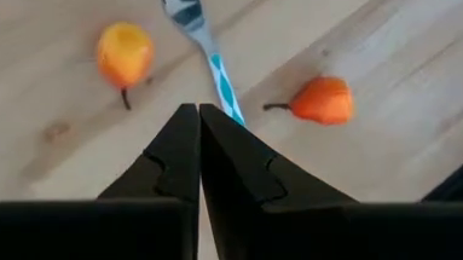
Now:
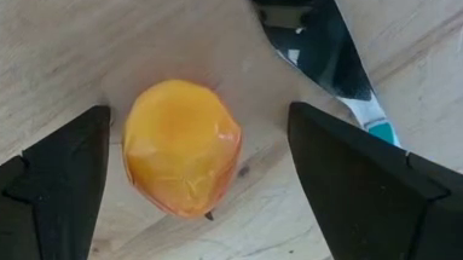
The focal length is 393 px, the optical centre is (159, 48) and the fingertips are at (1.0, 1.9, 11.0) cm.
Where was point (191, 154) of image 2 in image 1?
[130, 52]
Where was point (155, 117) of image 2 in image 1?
[114, 35]
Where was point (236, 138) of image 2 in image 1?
[148, 51]
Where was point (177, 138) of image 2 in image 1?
[124, 44]
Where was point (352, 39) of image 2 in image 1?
[201, 10]
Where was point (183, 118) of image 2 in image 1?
[127, 36]
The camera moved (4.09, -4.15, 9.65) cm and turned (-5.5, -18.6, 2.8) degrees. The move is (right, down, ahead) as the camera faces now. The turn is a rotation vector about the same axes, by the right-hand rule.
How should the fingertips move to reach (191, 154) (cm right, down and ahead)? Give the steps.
Same point in image 1: (130, 52)
Lens distortion: small
With the camera's turn undone = (130, 52) rotated by (5.5, 18.6, -2.8) degrees = (259, 12)
Shift in y = 12 - 154 = -142 px
Pixels from centre = 12 - 48 = -36 px
Depth = (focal length · move down - pixels from centre · move ahead) / shift = (393 · (-4.15) - (-36) · 9.65) / (-142) = (-1630.95 - (-347.4)) / (-142) = -1283.55 / (-142) = 9.0 cm
Right of the camera = (x - centre x) · depth / focal length = (191 - 159) · 9.0 / 393 = 0.7 cm
Down from the camera = (y - centre y) · depth / focal length = (154 - 48) · 9.0 / 393 = 2.4 cm
Offset = (right, down, depth) - fingertips = (0.7, 2.4, 9.0) - (1.0, 1.9, 11.0) = (-0.3, 0.5, -2.0) cm
Between the fingers? yes
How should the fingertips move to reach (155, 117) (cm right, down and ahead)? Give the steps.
Same point in image 1: (114, 35)
Lens distortion: small
With the camera's turn undone = (114, 35) rotated by (5.5, 18.6, -2.8) degrees = (242, -5)
Shift in y = -5 - 117 = -122 px
Pixels from centre = -5 - 48 = -53 px
Depth = (focal length · move down - pixels from centre · move ahead) / shift = (393 · (-4.15) - (-53) · 9.65) / (-122) = (-1630.95 - (-511.45)) / (-122) = -1119.5 / (-122) = 9.2 cm
Right of the camera = (x - centre x) · depth / focal length = (155 - 159) · 9.2 / 393 = -0.1 cm
Down from the camera = (y - centre y) · depth / focal length = (117 - 48) · 9.2 / 393 = 1.6 cm
Offset = (right, down, depth) - fingertips = (-0.1, 1.6, 9.2) - (1.0, 1.9, 11.0) = (-1.1, -0.3, -1.8) cm
Between the fingers? yes
